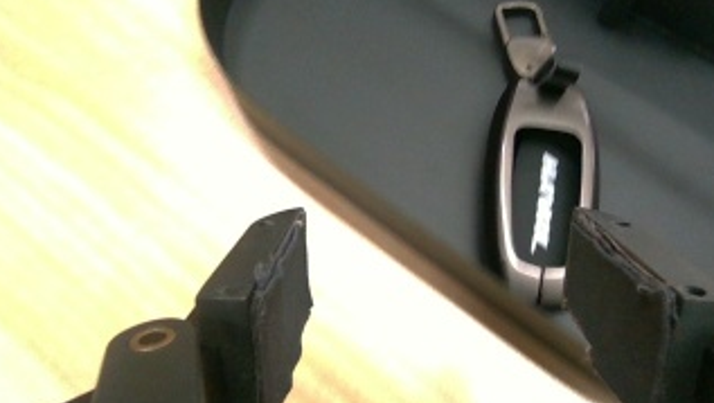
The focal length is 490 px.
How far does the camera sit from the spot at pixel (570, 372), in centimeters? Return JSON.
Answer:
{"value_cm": 16.0}
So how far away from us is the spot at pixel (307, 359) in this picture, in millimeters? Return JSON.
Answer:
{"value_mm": 168}
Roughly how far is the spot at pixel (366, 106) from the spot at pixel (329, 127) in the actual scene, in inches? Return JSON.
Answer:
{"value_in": 0.7}
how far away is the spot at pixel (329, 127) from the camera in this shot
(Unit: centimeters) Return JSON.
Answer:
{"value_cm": 20.3}
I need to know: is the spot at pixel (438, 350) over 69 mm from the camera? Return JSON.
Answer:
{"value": true}
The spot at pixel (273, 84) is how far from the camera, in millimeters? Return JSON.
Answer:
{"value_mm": 213}
